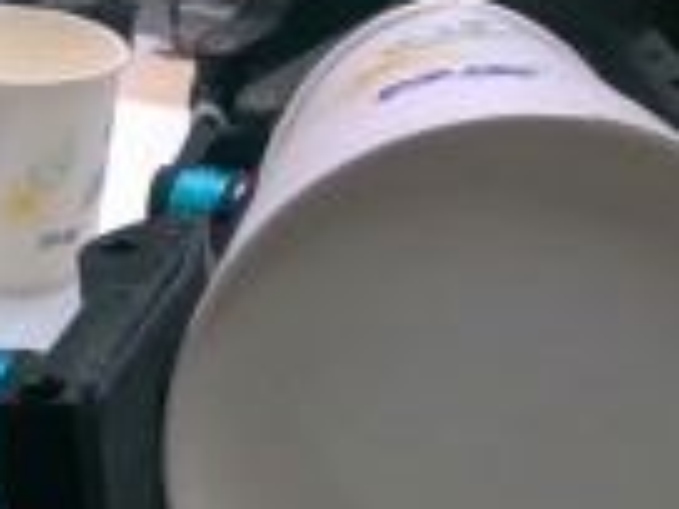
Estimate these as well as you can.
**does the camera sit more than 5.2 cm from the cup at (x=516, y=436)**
Yes

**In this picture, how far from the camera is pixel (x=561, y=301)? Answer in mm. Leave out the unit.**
82

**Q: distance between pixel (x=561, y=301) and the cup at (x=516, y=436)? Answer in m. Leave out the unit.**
0.01

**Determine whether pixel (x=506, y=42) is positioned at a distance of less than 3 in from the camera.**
No

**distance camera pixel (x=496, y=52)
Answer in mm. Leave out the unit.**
105

